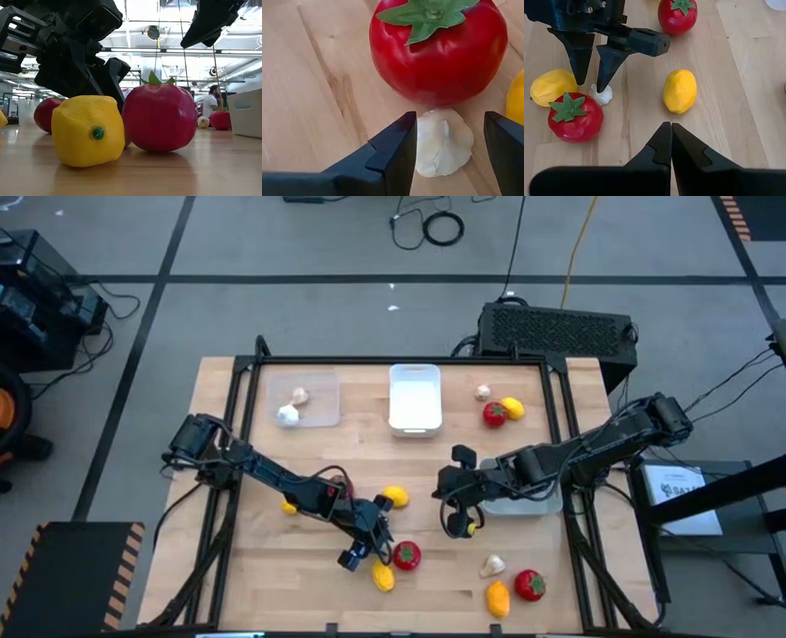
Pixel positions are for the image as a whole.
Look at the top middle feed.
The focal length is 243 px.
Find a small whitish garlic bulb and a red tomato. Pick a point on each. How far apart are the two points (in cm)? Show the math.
Small whitish garlic bulb: at (443, 143), depth ≈ 11.7 cm
Red tomato: at (439, 36), depth ≈ 9.7 cm
Difference in the image plane ≈ 4.8 cm
Depth difference = 11.7 - 9.7 = 2.0 cm
Straight-line distance = sqrt(difference in the image plane^2 + depth difference^2) = sqrt(4.8^2 + 2.0^2) = 5.2 cm
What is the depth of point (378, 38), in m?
0.107
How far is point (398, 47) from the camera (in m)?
0.102
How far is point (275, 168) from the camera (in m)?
0.136
